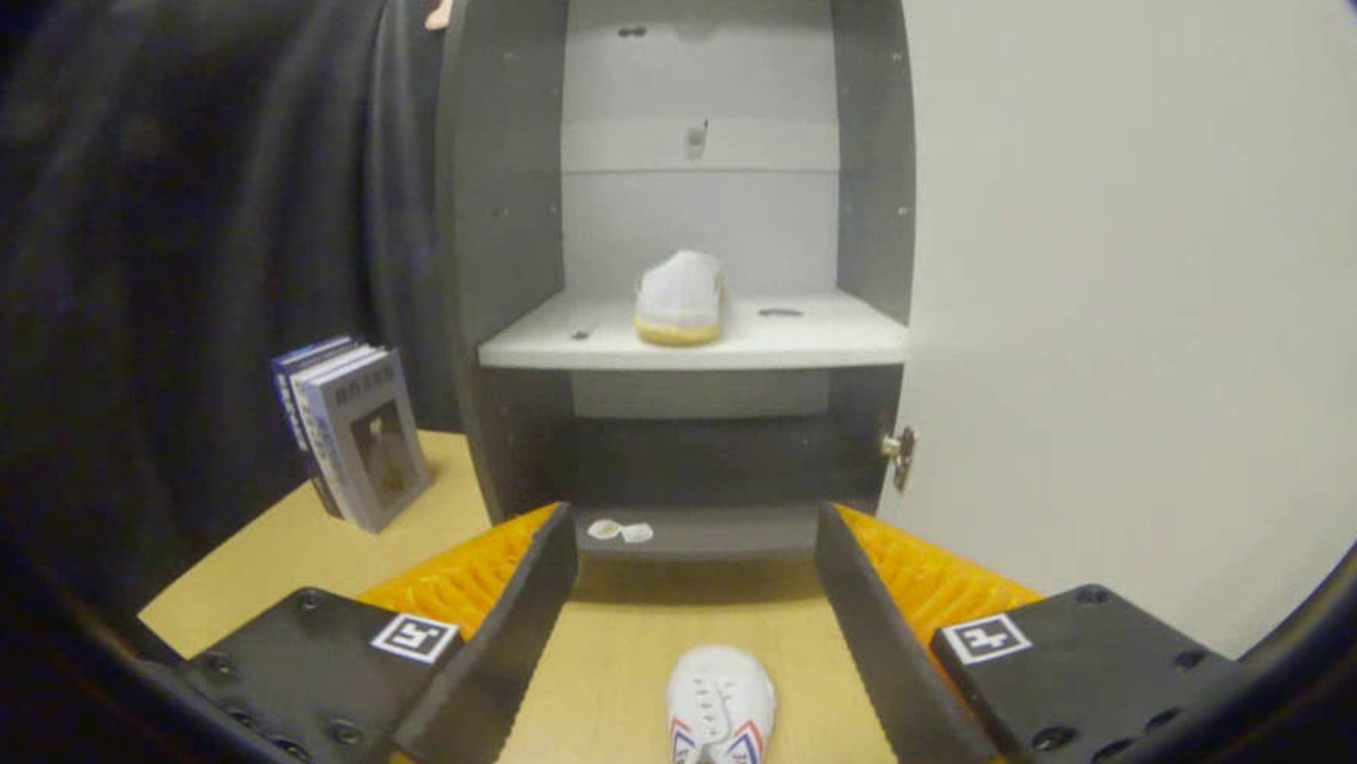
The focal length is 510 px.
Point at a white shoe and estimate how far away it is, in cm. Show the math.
Location: (679, 294)
Edge pixels: (637, 298), (722, 298)
Apparent span = 722 − 637 = 85 px
Real span ≈ 5.9 cm
Depth = focal length × real span / apparent span = 510 × 5.9 / 85 = 35.4 cm
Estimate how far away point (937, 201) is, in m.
0.315
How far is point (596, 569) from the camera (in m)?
0.488
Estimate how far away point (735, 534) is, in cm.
38.9
